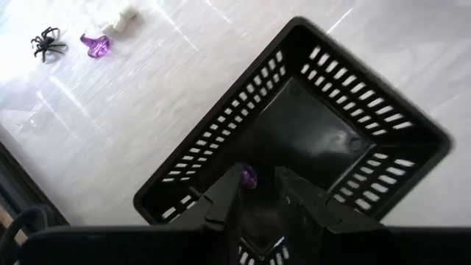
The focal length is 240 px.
To line the hand up with the purple trinket seen at (249, 177), how far left or right, and how far up or down?
That's 0.0in to the left and 1.5in down.

fingertips to the purple trinket seen at (249, 177), forward component along the gripper's pointing direction only?
2.6in more.

Does the extended centerline of the gripper come within 0.8in of the black tray seen at (309, 132)?
nope

Determine the axial distance between the fingertips and the black tray seen at (309, 132).
Around 3.1in forward.

